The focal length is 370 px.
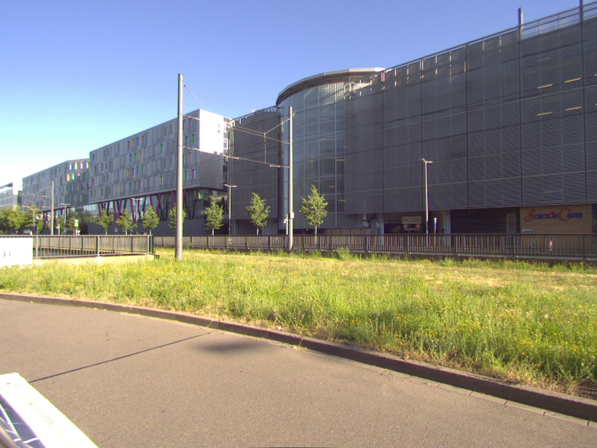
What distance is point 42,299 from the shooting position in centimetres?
821

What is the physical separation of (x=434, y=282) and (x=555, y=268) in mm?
7268

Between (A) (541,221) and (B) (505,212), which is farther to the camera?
(B) (505,212)

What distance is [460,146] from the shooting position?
4334 centimetres

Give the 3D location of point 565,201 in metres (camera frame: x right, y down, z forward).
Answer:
(26.23, -2.17, 36.77)

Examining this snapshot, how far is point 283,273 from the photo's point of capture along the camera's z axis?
523 inches

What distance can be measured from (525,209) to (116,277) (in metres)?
40.9

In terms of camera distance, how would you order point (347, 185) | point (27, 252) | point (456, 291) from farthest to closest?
point (347, 185) > point (27, 252) > point (456, 291)

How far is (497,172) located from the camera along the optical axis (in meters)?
40.6

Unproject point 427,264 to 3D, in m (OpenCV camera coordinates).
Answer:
(6.13, 1.84, 17.68)

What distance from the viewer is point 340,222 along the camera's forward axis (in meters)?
54.6

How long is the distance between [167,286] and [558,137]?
4189cm

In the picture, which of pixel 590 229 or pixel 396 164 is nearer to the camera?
pixel 590 229

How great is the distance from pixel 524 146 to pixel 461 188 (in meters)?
7.48

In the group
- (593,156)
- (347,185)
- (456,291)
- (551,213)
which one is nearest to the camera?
(456,291)

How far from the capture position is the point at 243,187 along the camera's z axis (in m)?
68.3

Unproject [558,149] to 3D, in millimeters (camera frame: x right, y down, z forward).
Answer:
(25939, -7178, 37342)

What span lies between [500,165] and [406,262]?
28.3 meters

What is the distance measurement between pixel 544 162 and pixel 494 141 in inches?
210

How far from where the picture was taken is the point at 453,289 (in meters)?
8.83

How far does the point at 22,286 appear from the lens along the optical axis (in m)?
9.79

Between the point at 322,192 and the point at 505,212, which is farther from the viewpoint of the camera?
the point at 322,192

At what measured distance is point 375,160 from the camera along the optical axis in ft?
174
